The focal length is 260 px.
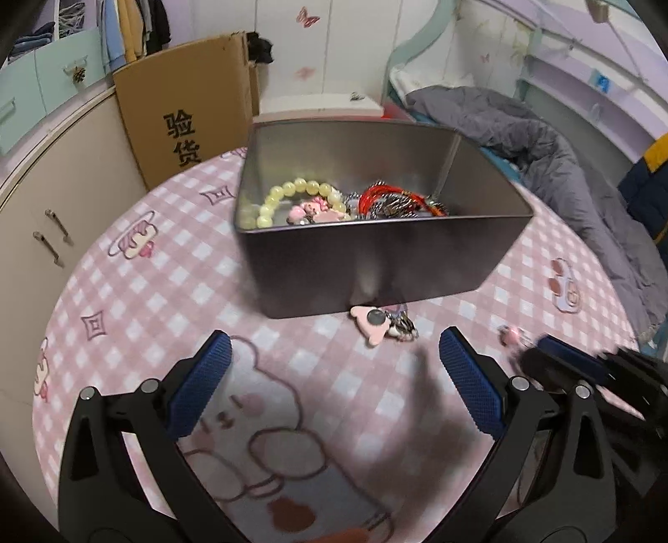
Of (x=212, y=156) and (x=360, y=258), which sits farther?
(x=212, y=156)

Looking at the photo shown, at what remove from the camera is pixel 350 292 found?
0.125m

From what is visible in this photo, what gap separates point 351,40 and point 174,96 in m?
1.049

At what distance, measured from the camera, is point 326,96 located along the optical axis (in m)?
1.222

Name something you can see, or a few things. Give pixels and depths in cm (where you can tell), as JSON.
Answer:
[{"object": "beige cabinet", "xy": [41, 233]}, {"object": "grey duvet", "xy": [564, 175]}, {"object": "cardboard box", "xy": [188, 113], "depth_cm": 62.1}, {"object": "yellow bead bracelet", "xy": [292, 196]}, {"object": "red cord bracelet", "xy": [384, 196]}, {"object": "pink checked cloth", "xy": [166, 293], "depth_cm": 13.9}]

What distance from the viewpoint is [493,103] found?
3.284 ft

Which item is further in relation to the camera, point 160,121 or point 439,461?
point 160,121

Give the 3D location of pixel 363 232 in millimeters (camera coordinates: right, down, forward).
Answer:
(10, -14, 91)

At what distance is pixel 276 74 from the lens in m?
1.109

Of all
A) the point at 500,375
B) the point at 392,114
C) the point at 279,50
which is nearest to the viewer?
the point at 500,375

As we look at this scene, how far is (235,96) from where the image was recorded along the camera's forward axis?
2.080ft

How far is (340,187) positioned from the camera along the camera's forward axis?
185 mm

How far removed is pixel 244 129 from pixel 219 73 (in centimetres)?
22.9

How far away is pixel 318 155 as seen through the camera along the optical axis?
159 mm

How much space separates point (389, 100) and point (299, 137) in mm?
1491

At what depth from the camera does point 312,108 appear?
109.4 cm

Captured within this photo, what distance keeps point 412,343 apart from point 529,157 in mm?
1127

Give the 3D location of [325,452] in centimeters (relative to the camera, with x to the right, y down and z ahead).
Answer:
(-0.4, 8.4, 9.9)
